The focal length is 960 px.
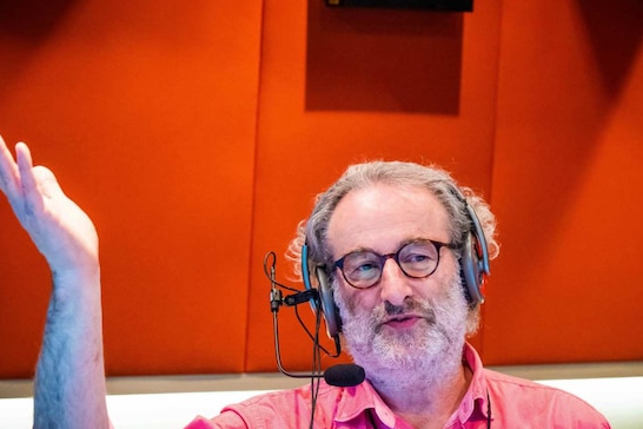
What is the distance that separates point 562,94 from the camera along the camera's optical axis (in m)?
2.93

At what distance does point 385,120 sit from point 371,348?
3.94 ft

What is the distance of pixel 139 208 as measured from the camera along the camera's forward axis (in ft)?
8.45

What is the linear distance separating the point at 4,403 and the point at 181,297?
21.6 inches

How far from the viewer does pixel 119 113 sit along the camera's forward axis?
2527 millimetres

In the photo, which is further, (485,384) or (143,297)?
(143,297)

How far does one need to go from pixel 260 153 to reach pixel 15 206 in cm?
148

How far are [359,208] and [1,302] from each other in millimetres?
1196

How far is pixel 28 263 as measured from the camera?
251cm

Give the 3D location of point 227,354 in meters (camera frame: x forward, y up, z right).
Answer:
(2.71, -0.39, -0.26)

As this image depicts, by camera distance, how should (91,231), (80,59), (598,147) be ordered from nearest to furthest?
1. (91,231)
2. (80,59)
3. (598,147)

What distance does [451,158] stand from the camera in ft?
9.29

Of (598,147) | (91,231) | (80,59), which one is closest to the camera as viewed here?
(91,231)

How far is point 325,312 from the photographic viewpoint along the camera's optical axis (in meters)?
1.71

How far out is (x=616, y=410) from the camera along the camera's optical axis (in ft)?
10.2

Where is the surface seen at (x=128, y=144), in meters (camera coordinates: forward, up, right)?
(2.54, 0.19, -0.51)

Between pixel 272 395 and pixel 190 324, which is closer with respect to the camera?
pixel 272 395

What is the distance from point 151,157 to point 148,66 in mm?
240

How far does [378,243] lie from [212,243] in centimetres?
102

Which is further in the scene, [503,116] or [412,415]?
[503,116]

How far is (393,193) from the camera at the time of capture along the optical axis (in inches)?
69.6

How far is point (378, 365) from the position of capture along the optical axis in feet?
5.55

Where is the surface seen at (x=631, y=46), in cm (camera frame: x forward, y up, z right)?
(298, 52, 96)
